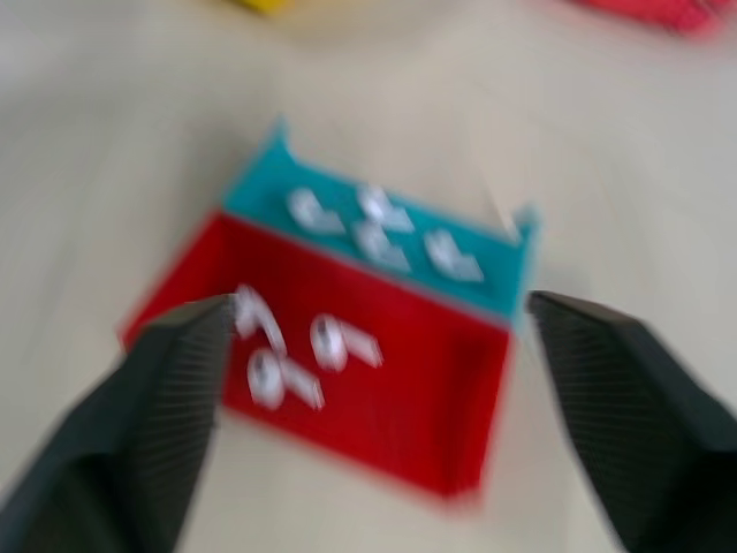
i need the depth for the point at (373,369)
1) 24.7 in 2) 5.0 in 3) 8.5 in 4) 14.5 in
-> 3
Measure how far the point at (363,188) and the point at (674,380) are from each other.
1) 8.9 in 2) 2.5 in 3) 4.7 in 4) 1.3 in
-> 1
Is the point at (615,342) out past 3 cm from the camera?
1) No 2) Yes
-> 2
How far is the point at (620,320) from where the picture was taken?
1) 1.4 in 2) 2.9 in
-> 2
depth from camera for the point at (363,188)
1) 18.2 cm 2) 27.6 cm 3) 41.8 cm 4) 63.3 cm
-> 2
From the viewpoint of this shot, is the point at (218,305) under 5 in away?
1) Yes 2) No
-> 1
